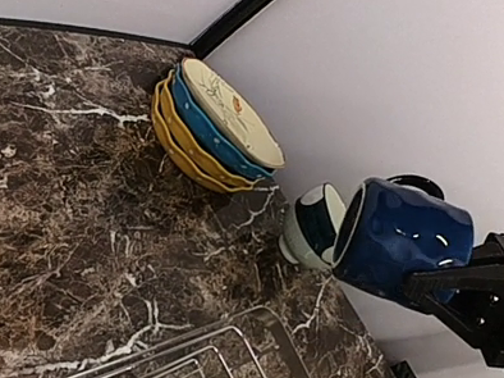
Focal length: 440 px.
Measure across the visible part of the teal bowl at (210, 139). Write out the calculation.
True size: about 15.6 cm
Edge pixels: (171, 86), (255, 180)
Apparent size = sqrt((255 - 171)^2 + (180 - 86)^2) = 126 px
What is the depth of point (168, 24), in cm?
65.9
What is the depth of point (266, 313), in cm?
53.1
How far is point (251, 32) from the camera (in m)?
0.762
